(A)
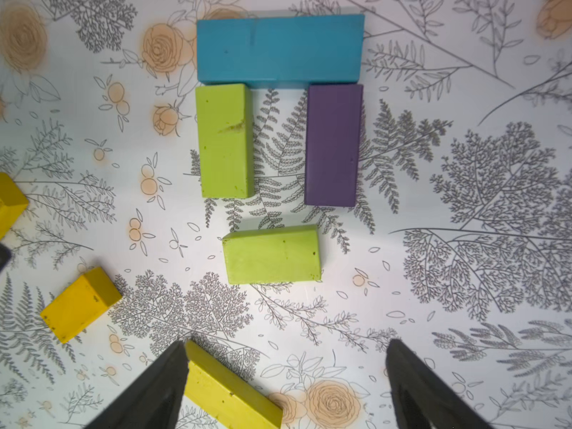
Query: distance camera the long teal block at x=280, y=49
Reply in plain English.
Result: The depth is 5.0in.
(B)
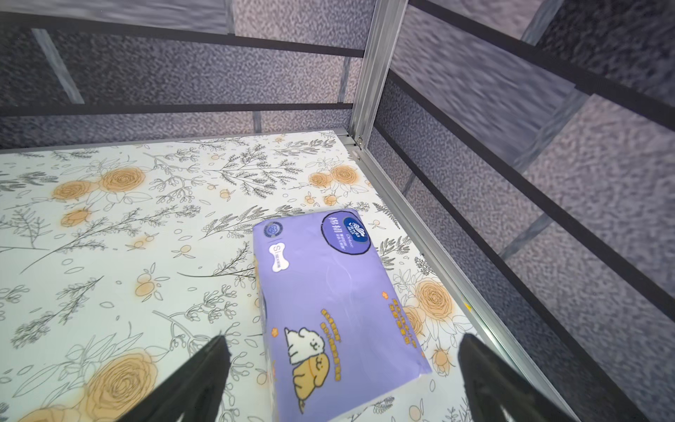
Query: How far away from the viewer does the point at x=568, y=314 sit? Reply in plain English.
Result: Maybe 9.3in.
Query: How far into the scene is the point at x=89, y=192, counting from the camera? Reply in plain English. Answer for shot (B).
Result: About 9.7in.
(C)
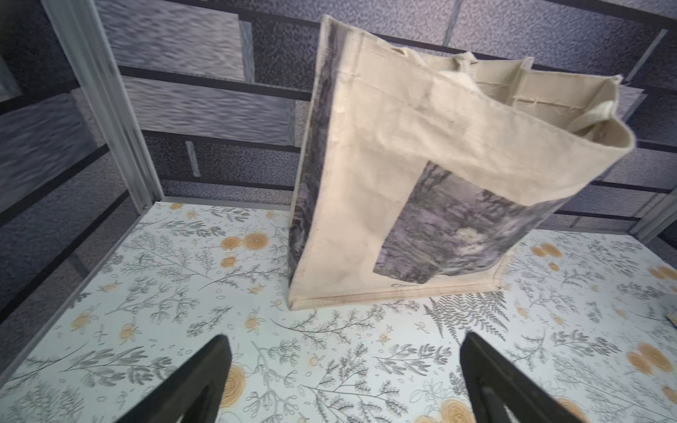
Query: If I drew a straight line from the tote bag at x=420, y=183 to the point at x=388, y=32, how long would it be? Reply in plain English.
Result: 11.0in or so.
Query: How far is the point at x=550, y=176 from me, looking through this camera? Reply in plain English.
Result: It's about 6.2in away.
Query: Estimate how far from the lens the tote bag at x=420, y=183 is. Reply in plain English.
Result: Depth: 8.0in.
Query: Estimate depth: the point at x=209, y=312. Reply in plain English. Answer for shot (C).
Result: Roughly 12.4in from the viewpoint.
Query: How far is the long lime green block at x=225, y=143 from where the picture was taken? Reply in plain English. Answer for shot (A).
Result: The depth is 5.5in.
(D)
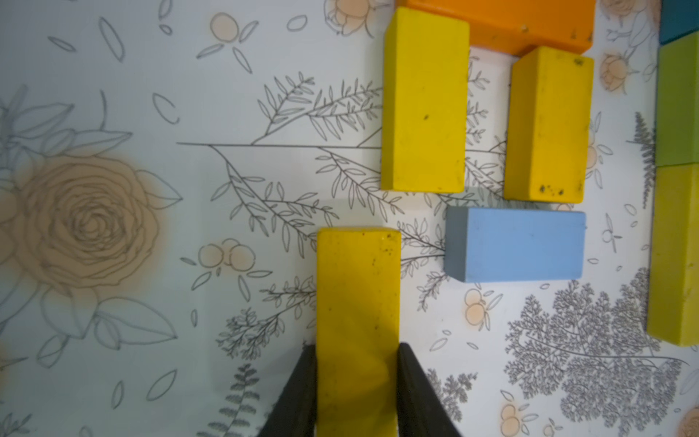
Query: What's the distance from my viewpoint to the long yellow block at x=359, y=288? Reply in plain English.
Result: 3.3in or so.
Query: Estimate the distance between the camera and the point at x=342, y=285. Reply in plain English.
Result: Approximately 3.3in.
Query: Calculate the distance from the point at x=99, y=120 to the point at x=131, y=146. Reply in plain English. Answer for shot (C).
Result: Around 2.1in.
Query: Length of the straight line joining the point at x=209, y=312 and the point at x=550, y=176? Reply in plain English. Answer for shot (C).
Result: 15.0in or so.
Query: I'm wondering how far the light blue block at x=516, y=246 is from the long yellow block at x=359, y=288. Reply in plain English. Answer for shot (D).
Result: Estimated: 2.7in.
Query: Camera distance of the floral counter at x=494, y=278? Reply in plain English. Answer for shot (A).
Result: It's 5.7in away.
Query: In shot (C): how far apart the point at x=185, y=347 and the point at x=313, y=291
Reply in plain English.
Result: Roughly 6.3in in a straight line.
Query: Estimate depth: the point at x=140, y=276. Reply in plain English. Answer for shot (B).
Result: It's roughly 8.0in from the lens.
